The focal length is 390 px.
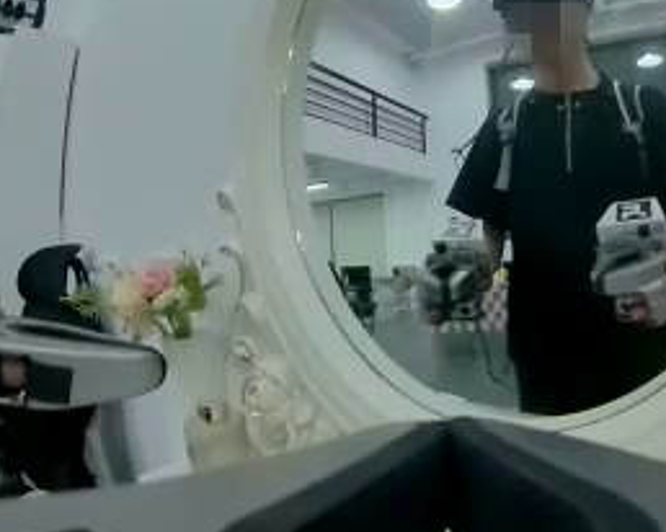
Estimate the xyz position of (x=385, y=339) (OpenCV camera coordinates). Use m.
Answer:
(0.048, 0.070, 0.368)

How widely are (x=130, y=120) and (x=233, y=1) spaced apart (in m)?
0.397

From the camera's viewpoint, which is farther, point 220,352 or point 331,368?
point 220,352

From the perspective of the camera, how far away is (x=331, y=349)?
363 millimetres

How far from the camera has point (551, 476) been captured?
68 millimetres

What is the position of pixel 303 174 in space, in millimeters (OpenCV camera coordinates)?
(-34, -98, 421)

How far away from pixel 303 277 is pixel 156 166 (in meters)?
0.425

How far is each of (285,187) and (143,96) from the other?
50.9cm

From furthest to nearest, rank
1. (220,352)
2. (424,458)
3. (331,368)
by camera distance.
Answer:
(220,352) > (331,368) > (424,458)

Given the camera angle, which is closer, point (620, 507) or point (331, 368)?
point (620, 507)

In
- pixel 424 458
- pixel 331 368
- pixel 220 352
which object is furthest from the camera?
pixel 220 352

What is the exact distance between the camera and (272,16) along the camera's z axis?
15.71 inches

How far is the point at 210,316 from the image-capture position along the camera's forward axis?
51.5cm

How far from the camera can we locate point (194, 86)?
1.849 ft

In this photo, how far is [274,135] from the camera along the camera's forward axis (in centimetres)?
42.4

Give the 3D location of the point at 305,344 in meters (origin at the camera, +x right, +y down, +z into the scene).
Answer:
(-0.026, 0.073, 0.371)

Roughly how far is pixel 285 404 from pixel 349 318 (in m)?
0.122

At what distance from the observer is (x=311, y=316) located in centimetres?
38.1

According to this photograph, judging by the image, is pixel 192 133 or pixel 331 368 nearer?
pixel 331 368

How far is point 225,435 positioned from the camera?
1.348ft

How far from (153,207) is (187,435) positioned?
0.403 metres

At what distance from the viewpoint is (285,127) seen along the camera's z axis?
42.5 cm

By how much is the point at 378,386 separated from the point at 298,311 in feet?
0.338
